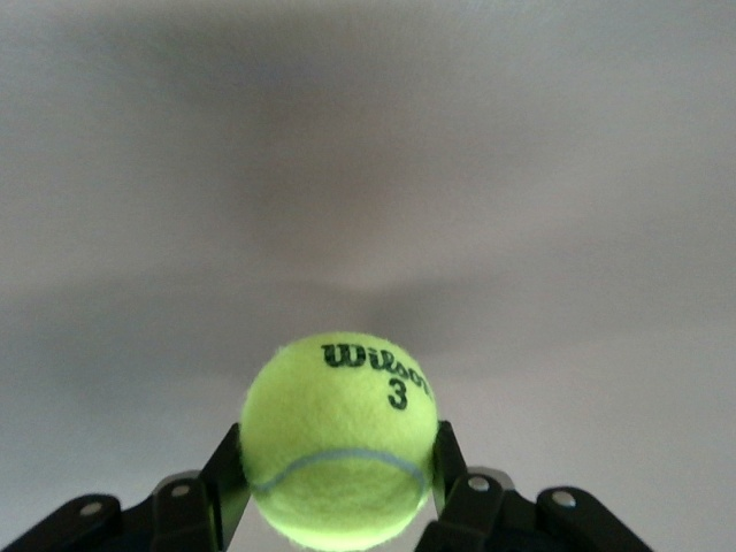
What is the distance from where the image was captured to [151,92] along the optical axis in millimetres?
153

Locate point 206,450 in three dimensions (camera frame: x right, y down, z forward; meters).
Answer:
(-0.093, 0.098, 0.250)

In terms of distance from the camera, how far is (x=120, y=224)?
0.179 metres

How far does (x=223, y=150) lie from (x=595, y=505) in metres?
0.158

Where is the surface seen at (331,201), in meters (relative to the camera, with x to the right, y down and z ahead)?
(-0.015, -0.030, 0.174)

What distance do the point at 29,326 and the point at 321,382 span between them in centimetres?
16.5

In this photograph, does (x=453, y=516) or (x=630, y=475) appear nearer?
(x=453, y=516)

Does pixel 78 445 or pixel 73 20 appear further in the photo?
pixel 78 445

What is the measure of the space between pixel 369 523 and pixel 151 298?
13.6 cm

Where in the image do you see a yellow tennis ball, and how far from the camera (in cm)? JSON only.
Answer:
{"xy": [339, 439], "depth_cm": 11.9}

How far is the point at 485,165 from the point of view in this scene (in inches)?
6.57

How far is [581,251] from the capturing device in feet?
0.610

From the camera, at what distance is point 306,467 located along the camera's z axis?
11.8 cm

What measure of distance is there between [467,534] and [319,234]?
0.404 ft

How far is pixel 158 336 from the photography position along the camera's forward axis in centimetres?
20.8

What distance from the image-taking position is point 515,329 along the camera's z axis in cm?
20.7

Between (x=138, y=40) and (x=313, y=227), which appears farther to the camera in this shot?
(x=313, y=227)

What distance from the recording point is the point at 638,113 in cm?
15.7
